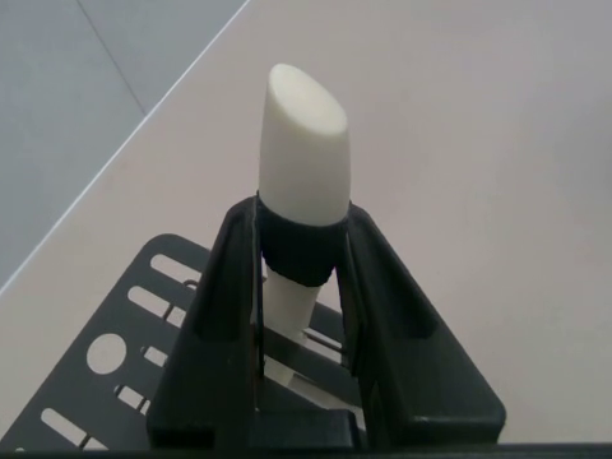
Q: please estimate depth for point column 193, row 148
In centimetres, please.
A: 49.4 cm
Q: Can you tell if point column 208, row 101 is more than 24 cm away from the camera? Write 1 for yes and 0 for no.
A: 1
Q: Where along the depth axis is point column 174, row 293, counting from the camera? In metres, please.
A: 0.149 m
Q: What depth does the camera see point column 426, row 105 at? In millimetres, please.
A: 491 mm
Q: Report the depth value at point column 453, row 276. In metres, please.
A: 0.366 m
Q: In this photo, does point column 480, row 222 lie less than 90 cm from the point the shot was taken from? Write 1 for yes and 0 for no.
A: 1
